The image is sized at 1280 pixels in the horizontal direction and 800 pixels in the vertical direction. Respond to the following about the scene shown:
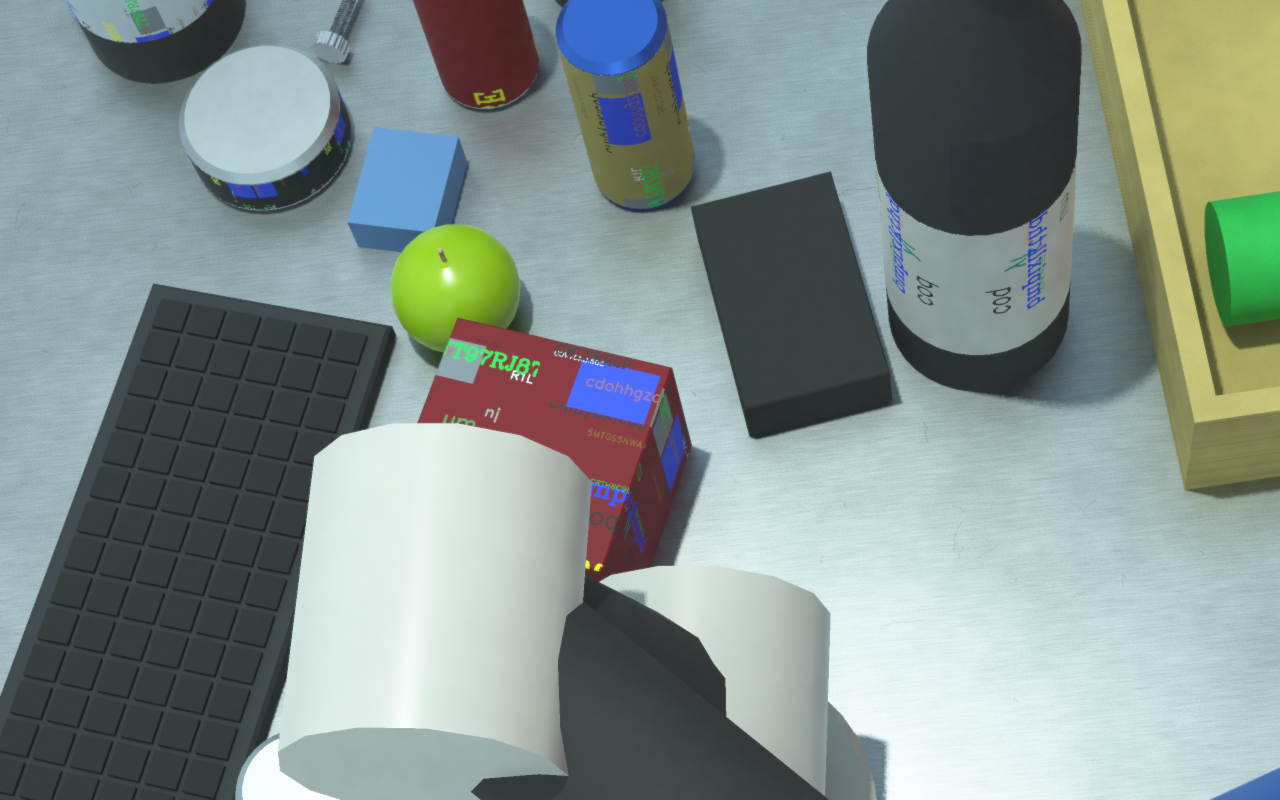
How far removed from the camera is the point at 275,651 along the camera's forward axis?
123.9 cm

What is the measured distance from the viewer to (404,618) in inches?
36.00

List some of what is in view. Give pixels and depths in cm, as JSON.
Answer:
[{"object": "can", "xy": [265, 127], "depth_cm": 134.3}]

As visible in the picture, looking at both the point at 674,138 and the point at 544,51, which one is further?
the point at 544,51

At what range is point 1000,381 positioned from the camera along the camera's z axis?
1260 mm

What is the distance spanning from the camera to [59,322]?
1349 millimetres

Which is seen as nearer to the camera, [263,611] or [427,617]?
[427,617]

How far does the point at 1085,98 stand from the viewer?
1.33 metres

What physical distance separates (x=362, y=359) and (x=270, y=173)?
11.2 cm

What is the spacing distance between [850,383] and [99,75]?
458 mm

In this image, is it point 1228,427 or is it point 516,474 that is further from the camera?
point 1228,427

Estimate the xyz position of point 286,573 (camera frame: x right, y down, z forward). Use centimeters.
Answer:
(-16.9, 8.3, 125.5)

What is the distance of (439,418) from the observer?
1.20 metres

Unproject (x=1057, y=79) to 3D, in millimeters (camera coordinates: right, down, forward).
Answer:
(169, -130, 1058)

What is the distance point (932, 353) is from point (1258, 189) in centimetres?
19.1

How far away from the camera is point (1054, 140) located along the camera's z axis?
1084 mm

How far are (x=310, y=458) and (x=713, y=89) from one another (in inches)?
11.32

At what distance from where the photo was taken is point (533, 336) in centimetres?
121.3
